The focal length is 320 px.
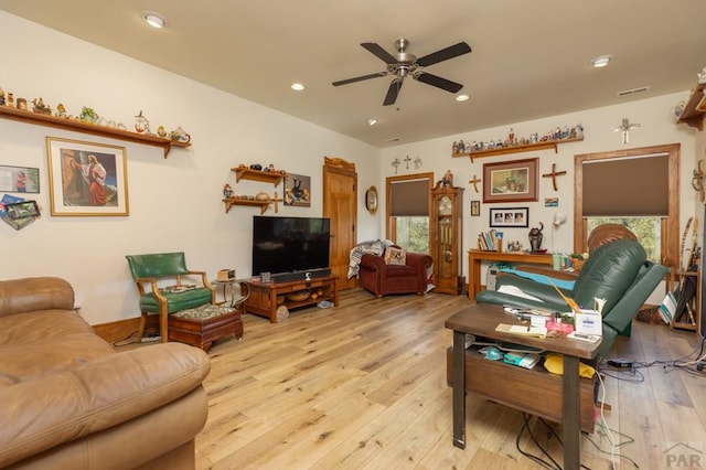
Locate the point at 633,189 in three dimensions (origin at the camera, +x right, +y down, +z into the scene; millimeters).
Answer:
(3576, -583, 4137)

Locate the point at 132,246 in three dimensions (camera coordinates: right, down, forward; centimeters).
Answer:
(-220, 12, 325)

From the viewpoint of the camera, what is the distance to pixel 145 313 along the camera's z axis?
9.98 ft

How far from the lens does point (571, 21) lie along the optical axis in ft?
8.30

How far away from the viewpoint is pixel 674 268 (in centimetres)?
379

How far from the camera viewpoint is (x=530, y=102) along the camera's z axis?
163 inches

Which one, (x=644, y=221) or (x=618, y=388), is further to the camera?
(x=644, y=221)

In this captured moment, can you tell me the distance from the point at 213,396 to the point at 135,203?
85.9 inches

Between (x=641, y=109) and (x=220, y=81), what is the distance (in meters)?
5.11

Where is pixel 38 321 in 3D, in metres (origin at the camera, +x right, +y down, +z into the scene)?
(-1.84, 0.51, 1.90)

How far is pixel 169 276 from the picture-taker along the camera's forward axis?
342 cm

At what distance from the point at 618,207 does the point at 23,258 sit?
636cm

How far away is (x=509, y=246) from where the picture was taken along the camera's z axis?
16.4 feet

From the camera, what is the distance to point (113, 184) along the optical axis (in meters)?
3.11

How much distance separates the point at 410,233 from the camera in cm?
623

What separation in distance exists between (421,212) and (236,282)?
3482mm

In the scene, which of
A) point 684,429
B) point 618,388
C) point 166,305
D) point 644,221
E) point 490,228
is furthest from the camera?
point 490,228

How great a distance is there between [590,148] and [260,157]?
4.45 metres

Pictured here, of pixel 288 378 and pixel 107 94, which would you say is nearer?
pixel 288 378

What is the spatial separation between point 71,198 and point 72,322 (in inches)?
60.2

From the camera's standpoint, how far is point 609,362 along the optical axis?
8.73 feet

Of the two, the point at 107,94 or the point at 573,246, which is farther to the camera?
the point at 573,246

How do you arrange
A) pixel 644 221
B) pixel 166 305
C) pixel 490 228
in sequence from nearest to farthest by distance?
pixel 166 305 < pixel 644 221 < pixel 490 228
